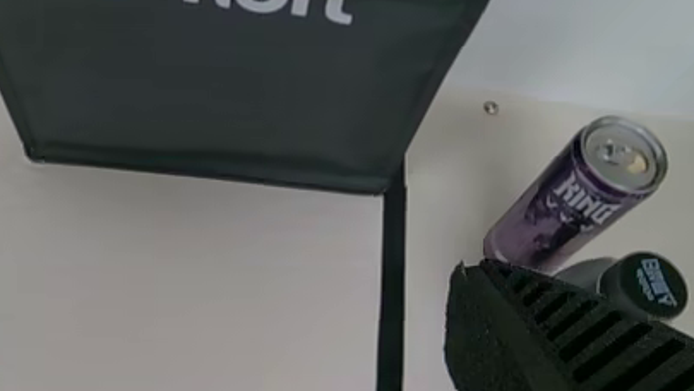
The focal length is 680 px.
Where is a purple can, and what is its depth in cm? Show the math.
Location: (612, 165)
Endpoints: (545, 172), (602, 229)
Apparent size = √((602 − 545)² + (229 − 172)²) = 81 px
Actual size ≈ 5.1 cm
Distance = focal length × actual size ÷ apparent size = 680 × 5.1 ÷ 81 = 42.8 cm
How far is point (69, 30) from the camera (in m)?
0.404
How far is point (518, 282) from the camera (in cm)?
10.5
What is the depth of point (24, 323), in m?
0.478
